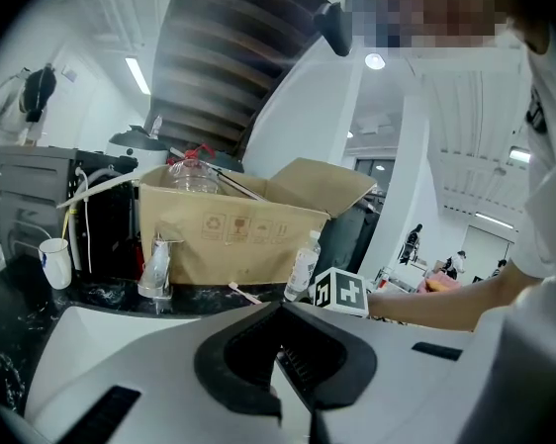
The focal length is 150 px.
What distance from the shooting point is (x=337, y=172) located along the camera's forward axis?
633mm

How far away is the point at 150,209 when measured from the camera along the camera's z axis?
0.267 m

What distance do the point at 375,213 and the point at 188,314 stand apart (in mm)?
1629

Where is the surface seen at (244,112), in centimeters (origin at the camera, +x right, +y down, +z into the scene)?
(-41.1, -133.7, 157.5)

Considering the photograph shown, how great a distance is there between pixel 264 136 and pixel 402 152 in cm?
145.9

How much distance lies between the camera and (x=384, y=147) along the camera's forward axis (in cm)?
391.6

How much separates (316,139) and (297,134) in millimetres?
259

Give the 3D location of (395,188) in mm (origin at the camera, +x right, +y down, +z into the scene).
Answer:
(1047, -314, 1109)

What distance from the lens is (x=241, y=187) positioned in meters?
0.657

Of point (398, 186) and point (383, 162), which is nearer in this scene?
point (398, 186)

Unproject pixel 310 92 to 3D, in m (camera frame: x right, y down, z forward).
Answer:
(0.250, -1.067, 0.990)

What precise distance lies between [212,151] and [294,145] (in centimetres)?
64.1

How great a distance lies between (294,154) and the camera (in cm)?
102.6

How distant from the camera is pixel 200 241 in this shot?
0.337 metres

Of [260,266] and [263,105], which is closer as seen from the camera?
[260,266]

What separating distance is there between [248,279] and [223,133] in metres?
1.977

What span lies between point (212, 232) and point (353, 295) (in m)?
0.318

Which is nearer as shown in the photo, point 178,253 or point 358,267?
point 178,253

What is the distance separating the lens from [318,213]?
448mm

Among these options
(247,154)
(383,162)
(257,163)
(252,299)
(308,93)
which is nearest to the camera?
(252,299)

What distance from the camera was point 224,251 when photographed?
371 millimetres

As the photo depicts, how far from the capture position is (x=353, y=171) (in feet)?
1.937

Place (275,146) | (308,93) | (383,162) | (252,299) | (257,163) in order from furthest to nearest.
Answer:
(383,162) → (257,163) → (275,146) → (308,93) → (252,299)
